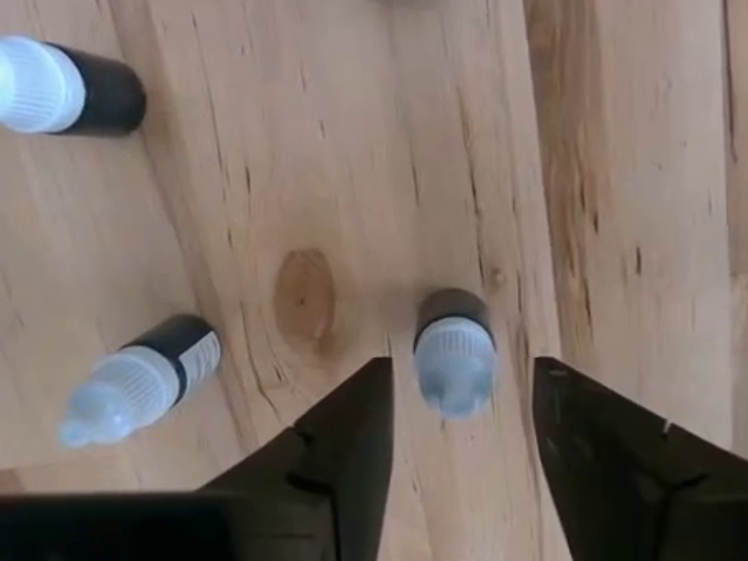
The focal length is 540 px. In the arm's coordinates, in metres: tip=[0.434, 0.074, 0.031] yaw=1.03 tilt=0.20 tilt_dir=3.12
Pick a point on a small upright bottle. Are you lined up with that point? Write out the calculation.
Small upright bottle: pixel (455, 351)
Going straight down, the gripper lands at: (469, 378)
Gap right in the image: about -0.002 m
Gap up in the image: about 0.007 m
Image right, in the arm's axes = (cos(yaw), sin(yaw)) = (cos(1.03), sin(1.03)) = (0.515, 0.857)
Image up, in the arm's axes = (-sin(yaw), cos(yaw)) = (-0.857, 0.515)
Move = gap right * image right + gap up * image up = -0.002 * (0.515, 0.857) + 0.007 * (-0.857, 0.515) = (-0.007, 0.002) m
New position = tip + move = (0.434, 0.074) + (-0.007, 0.002) = (0.427, 0.076) m
Length of the move = sqrt((-0.007)^2 + 0.002^2) = 0.007 m
Lined up (within 0.02 m)? 0.007 < 0.02, so yes
